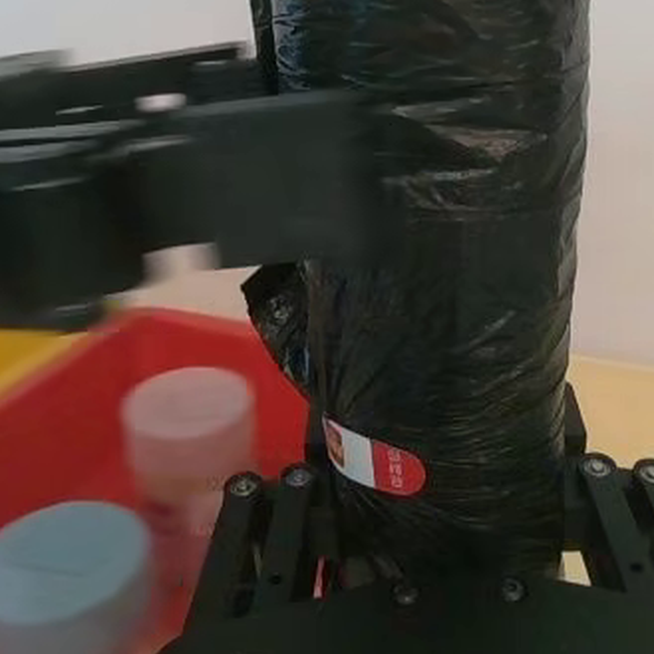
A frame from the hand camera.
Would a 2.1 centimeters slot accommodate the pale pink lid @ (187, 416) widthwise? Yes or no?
No.

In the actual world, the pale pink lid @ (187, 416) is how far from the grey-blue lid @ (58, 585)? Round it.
~8 centimeters.

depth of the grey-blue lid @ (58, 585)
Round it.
~23 centimeters.

